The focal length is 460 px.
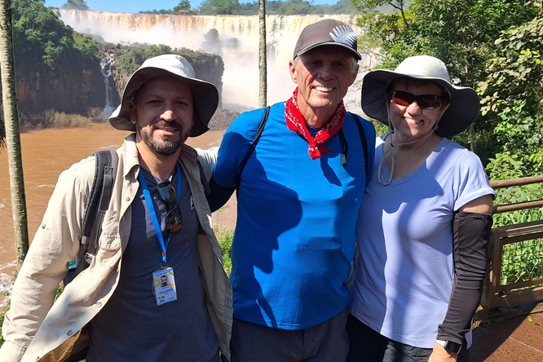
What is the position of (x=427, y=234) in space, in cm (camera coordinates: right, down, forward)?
(61, 21, 178)

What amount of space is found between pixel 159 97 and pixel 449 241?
1.27 metres

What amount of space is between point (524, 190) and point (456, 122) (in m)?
5.25

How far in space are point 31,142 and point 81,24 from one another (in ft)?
110

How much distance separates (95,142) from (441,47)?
32.8m

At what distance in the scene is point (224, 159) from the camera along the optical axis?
77.3 inches

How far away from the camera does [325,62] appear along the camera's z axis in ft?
6.01

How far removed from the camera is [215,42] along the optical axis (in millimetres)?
59141

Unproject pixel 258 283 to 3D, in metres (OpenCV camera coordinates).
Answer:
(-0.06, 0.42, 1.87)

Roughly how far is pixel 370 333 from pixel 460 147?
2.86 feet

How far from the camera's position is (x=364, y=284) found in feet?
6.56

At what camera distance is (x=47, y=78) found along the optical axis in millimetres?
42241

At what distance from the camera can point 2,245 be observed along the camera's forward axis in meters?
18.3

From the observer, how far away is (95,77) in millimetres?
45582

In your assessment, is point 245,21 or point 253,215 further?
point 245,21

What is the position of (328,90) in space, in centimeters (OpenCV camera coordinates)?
(23, -36, 183)

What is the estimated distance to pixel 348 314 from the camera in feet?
6.70

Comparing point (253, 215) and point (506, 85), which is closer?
point (253, 215)

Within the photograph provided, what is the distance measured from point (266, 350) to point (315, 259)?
43cm

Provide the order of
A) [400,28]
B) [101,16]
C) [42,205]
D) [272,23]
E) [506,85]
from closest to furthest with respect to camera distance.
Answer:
[506,85] < [400,28] < [42,205] < [272,23] < [101,16]

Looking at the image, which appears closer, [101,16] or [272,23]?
[272,23]

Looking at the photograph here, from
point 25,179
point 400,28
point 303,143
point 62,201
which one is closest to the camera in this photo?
point 62,201

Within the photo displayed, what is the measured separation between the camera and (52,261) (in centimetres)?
158
